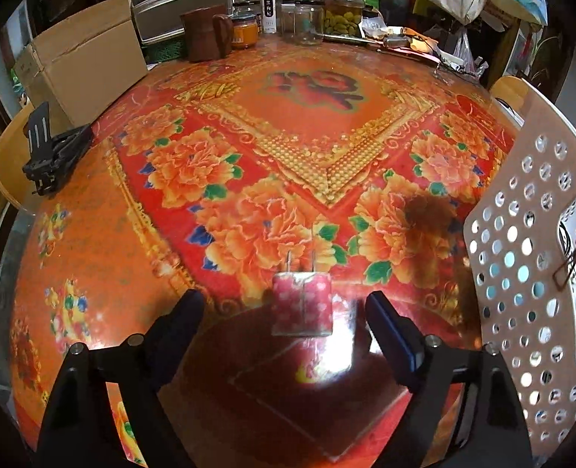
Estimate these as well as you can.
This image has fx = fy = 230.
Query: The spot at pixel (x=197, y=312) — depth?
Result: About 10.0 cm.
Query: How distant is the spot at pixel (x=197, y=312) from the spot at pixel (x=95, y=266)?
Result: About 12.2 cm apart.
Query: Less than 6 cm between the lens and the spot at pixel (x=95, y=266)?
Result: no
